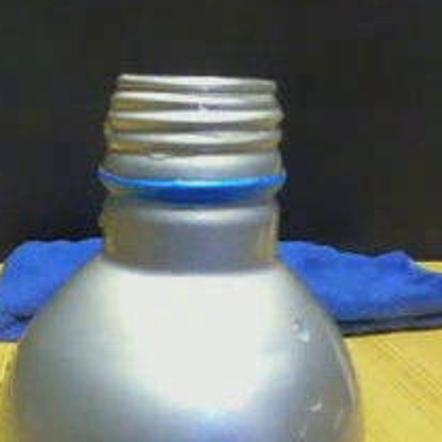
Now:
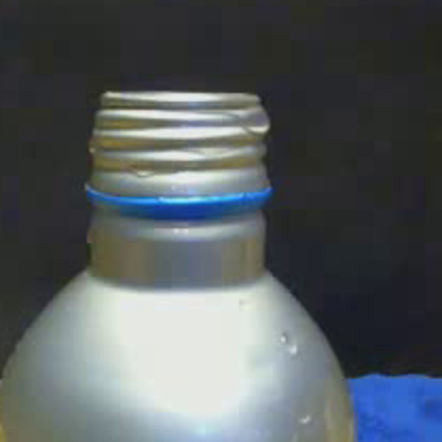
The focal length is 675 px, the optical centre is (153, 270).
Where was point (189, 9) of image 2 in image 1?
out of view
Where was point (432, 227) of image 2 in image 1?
[309, 132]
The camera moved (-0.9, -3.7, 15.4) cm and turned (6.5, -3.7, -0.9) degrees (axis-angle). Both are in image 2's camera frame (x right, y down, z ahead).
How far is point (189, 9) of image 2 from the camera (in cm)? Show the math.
Same point in image 1: out of view, so can't triangulate
Depth by eye ≈ 37.7 cm
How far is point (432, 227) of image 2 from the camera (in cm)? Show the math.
Same point in image 1: (309, 132)
Lens distortion: too large to triangulate
Depth by eye ≈ 41.5 cm
